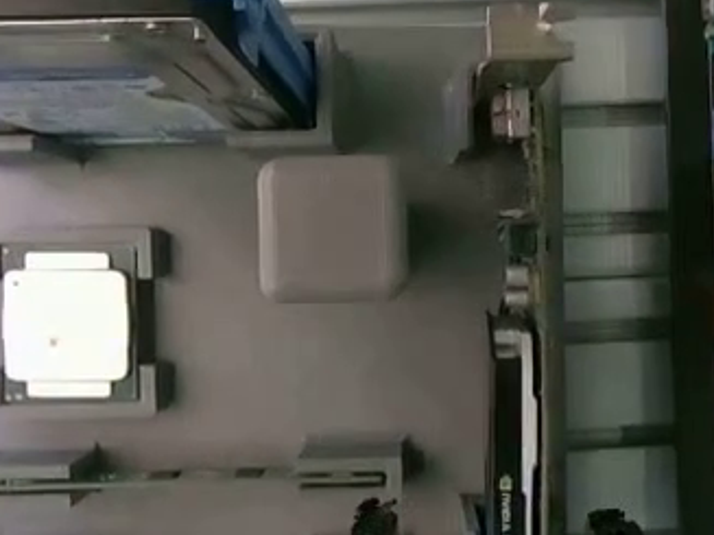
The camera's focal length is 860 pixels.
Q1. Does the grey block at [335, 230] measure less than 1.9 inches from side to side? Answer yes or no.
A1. Yes.

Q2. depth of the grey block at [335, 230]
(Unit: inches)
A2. ~6.6 inches.

